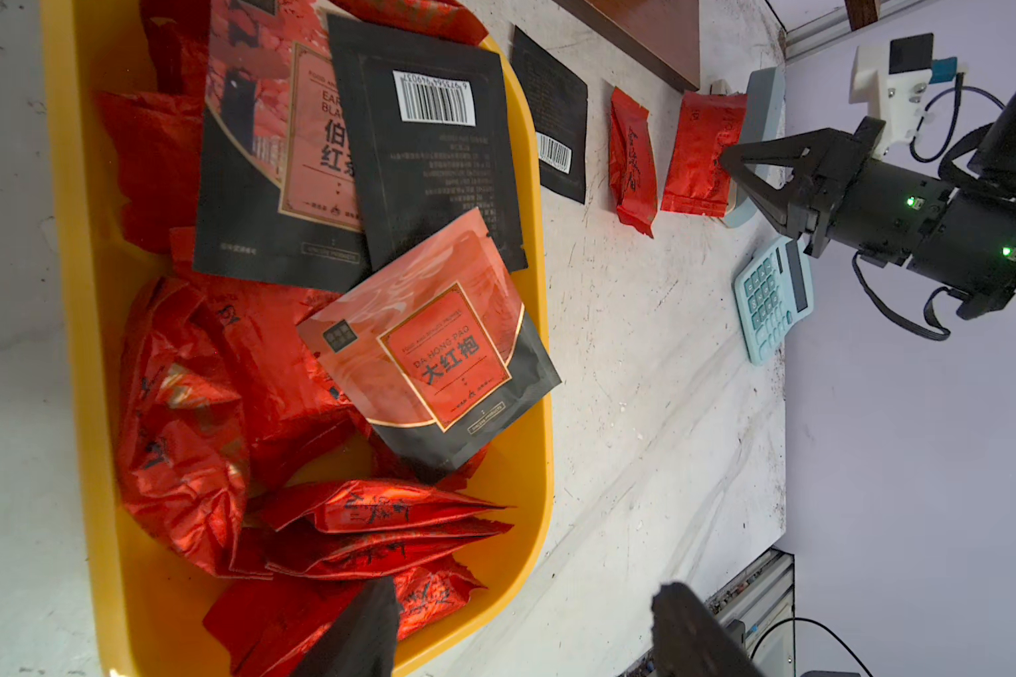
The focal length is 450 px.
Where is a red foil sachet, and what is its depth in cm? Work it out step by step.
Pixel: (632, 172)
Opposite edges: (628, 96), (634, 227)
Size in the image = √((634 - 628)² + (227 - 96)²) = 131 px
Actual size ≈ 10.0 cm
Distance from the camera = focal length × actual size / size in the image = 450 × 10.0 / 131 = 34.4 cm
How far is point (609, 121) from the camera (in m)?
0.37
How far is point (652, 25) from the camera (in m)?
0.38
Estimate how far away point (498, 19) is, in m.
0.29
